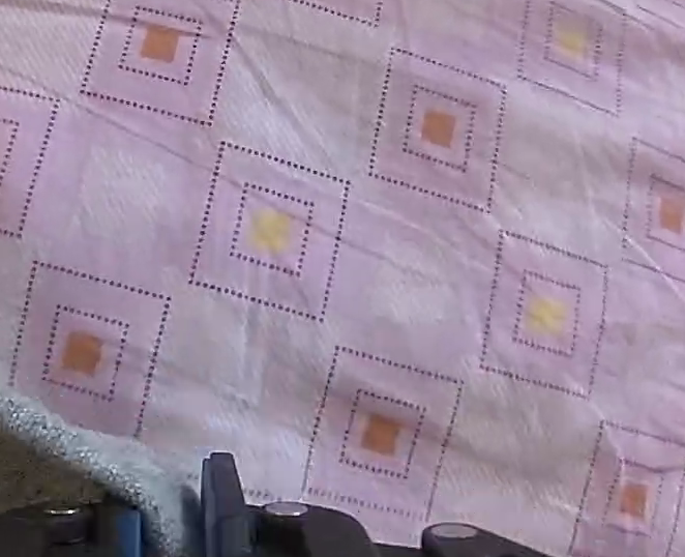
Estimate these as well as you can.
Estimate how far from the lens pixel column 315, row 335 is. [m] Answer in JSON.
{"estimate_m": 0.186}
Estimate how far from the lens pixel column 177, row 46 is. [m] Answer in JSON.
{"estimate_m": 0.186}
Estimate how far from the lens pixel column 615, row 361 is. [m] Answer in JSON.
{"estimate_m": 0.202}
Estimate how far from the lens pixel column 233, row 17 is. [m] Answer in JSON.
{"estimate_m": 0.191}
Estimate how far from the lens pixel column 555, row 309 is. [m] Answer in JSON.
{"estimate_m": 0.200}
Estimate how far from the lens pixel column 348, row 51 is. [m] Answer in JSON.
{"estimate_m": 0.196}
